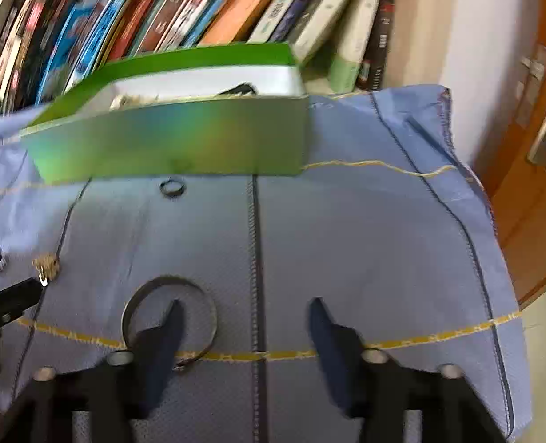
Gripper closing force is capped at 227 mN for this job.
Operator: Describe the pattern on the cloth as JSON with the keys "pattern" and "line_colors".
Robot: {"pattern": "widely spaced crossing lines", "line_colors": ["black", "yellow"]}
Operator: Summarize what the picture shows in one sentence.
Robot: Black gripper fingers reach over a blue-grey cloth with a dark open bangle-like loop and a few other small items on it, in front of an open green box and a row of books.
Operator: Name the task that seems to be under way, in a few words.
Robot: Picking up small jewelry-like items
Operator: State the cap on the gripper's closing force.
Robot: 227 mN
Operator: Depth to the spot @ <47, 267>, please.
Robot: I'd say 6.1 inches.
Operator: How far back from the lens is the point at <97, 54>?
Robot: It's about 11.5 inches away.
